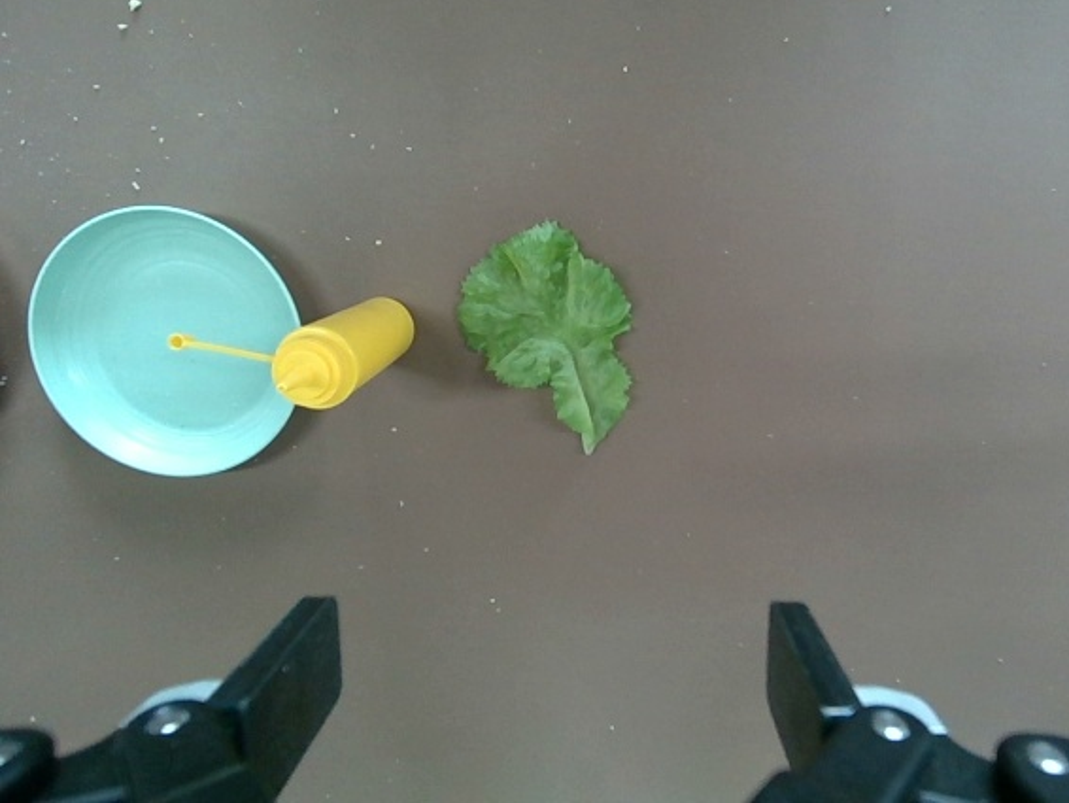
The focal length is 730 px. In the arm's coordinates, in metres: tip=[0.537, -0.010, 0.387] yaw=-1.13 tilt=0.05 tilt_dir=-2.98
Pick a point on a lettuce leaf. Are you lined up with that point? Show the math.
Lettuce leaf: at (542, 310)
Spot straight below the gripper: (596, 350)
Offset right in the image ≈ -0.039 m
Offset up in the image ≈ 0.030 m
Image right, in the arm's axes = (cos(yaw), sin(yaw)) = (cos(-1.13), sin(-1.13)) = (0.427, -0.904)
Image up, in the arm's axes = (-sin(yaw), cos(yaw)) = (0.904, 0.427)
Move = offset right × image right + offset up × image up = -0.039 × (0.427, -0.904) + 0.030 × (0.904, 0.427) = (0.010, 0.048) m
Goal = tip + move = (0.537, -0.010) + (0.010, 0.048) = (0.547, 0.038) m
Distance to move = √(0.010² + 0.048²) = 0.049 m
Lined up (within 0.02 m)? 0.049 ≥ 0.02, so no
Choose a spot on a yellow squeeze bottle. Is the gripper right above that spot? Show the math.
Yellow squeeze bottle: at (329, 358)
Spot straight below the gripper: (596, 350)
Offset right in the image ≈ -0.143 m
Offset up in the image ≈ 0.020 m
Image right, in the arm's axes = (cos(yaw), sin(yaw)) = (cos(-1.13), sin(-1.13)) = (0.427, -0.904)
Image up, in the arm's axes = (-sin(yaw), cos(yaw)) = (0.904, 0.427)
Move = offset right × image right + offset up × image up = -0.143 × (0.427, -0.904) + 0.020 × (0.904, 0.427) = (-0.043, 0.138) m
Goal = tip + move = (0.537, -0.010) + (-0.043, 0.138) = (0.494, 0.128) m
Distance to move = √((-0.043)² + 0.138²) = 0.145 m
Lined up (within 0.02 m)? 0.145 ≥ 0.02, so no
